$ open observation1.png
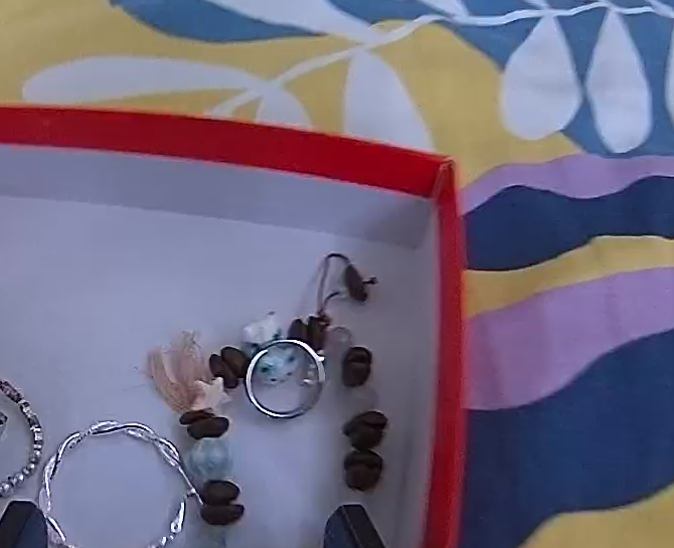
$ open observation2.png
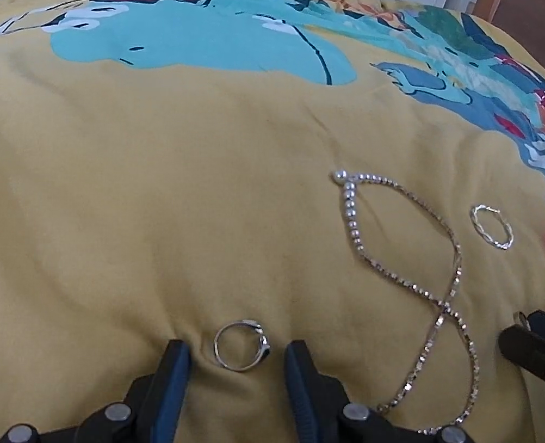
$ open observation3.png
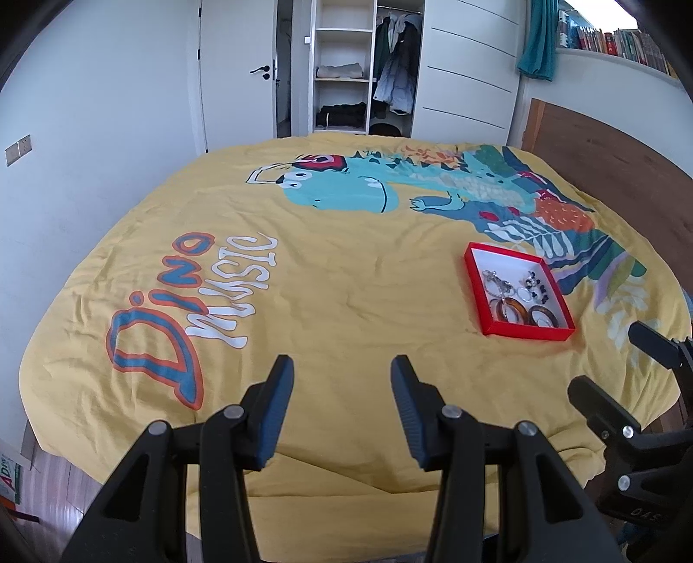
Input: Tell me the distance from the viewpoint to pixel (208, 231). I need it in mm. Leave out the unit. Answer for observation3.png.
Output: 540
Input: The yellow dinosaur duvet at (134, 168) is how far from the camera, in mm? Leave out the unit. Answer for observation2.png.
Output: 145
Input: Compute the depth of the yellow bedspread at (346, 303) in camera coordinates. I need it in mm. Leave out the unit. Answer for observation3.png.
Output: 414
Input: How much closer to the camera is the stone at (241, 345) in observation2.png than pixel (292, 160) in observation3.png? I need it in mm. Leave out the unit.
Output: 805
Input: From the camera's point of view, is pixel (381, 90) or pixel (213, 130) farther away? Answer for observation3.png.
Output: pixel (213, 130)
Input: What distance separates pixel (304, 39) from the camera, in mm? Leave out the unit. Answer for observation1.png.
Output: 237
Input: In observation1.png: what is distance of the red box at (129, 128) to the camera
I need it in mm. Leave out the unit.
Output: 162
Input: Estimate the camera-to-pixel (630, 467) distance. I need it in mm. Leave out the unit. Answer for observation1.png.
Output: 156
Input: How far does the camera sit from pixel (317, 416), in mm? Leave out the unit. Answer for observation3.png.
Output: 278
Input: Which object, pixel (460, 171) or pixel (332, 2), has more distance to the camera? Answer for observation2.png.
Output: pixel (332, 2)
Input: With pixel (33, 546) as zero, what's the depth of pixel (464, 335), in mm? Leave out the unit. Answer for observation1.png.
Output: 47
